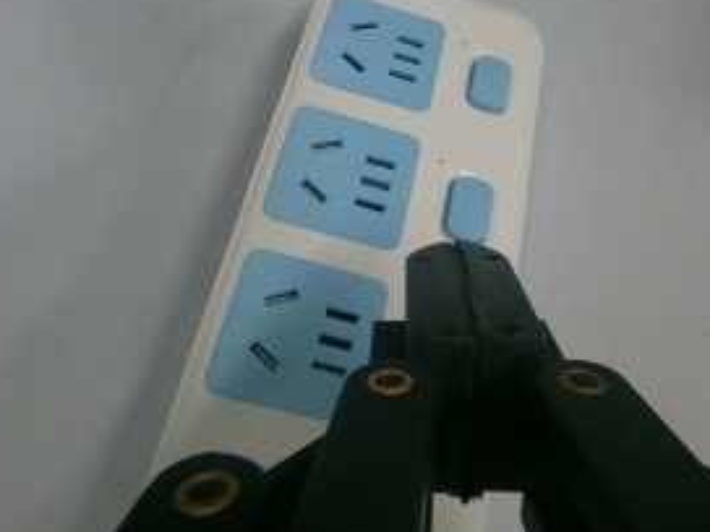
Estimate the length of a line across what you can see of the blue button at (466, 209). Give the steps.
Actual size ≈ 1.2 cm
Edge pixels: (447, 209), (492, 209)
Size in the image = 492 - 447 = 45 px
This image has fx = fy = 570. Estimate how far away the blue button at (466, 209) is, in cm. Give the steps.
Depth = focal length * actual size / size in the image = 570 * 1.2 / 45 = 15.2 cm
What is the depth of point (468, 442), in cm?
7.8
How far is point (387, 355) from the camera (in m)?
0.086
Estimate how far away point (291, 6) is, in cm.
19.8
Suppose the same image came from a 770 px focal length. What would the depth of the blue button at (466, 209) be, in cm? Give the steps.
Depth = focal length * actual size / size in the image = 770 * 1.2 / 45 = 20.5 cm
